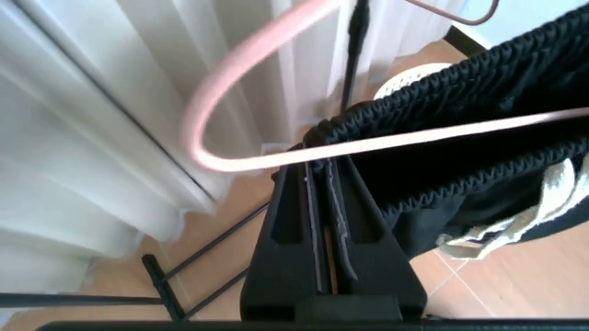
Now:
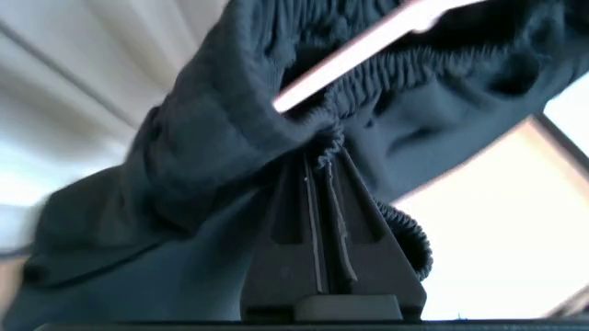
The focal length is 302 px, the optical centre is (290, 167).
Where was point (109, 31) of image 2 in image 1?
[172, 78]
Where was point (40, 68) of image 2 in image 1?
[109, 109]
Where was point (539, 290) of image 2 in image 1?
out of view
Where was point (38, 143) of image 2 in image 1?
[96, 184]
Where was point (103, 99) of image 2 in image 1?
[160, 142]
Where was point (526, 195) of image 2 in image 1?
out of view
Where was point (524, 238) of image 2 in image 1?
out of view
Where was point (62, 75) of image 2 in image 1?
[127, 117]
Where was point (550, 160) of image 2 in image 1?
out of view
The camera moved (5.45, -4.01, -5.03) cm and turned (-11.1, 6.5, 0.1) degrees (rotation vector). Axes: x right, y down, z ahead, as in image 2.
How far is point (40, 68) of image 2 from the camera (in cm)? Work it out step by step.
Same point in image 1: (109, 109)
Lens distortion: small
With the camera's turn undone = (109, 109) rotated by (11.1, -6.5, -0.1) degrees = (45, 38)
Parallax in y = 38 - 68 = -30 px
Pixels from centre = 38 - 167 = -129 px
Depth = (focal length * move down - pixels from centre * move ahead) / parallax = (302 * (-4.01) - (-129) * (-5.03)) / (-30) = (-1211.02 - 648.87) / (-30) = -1859.89 / (-30) = 62.0 cm
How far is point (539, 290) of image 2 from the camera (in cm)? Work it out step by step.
Same point in image 1: out of view, so can't triangulate
Depth by eye ~ 117.3 cm
